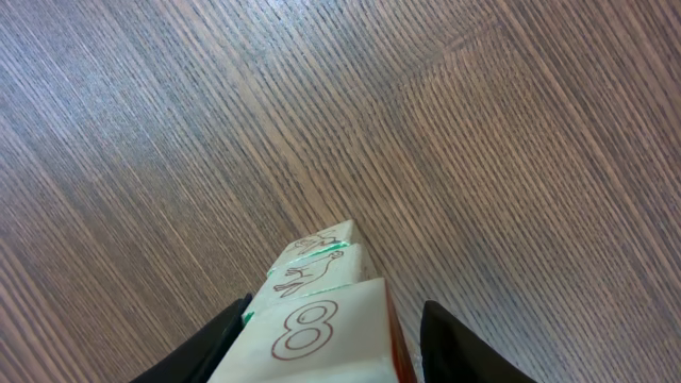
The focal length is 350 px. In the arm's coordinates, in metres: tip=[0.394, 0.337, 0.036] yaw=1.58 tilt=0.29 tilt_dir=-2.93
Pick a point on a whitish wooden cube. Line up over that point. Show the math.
Whitish wooden cube: pixel (325, 338)
Going straight down, the gripper lands at: (344, 260)
Gap right in the image: about 0.000 m
Gap up in the image: about 0.017 m (as if seen from straight overhead; perspective puts the point's pixel below the landing spot)
Image right, in the arm's axes = (cos(yaw), sin(yaw)) = (cos(1.58), sin(1.58)) = (-0.009, 1.000)
Image up, in the arm's axes = (-sin(yaw), cos(yaw)) = (-1.000, -0.009)
Move = gap right * image right + gap up * image up = 0.000 * (-0.009, 1.000) + 0.017 * (-1.000, -0.009) = (-0.017, 0.000) m
Goal = tip + move = (0.394, 0.337) + (-0.017, 0.000) = (0.377, 0.337) m
Distance to move = sqrt((-0.017)^2 + 0.000^2) = 0.017 m
Lined up before moving (within 0.02 m)? 0.017 < 0.02, so yes
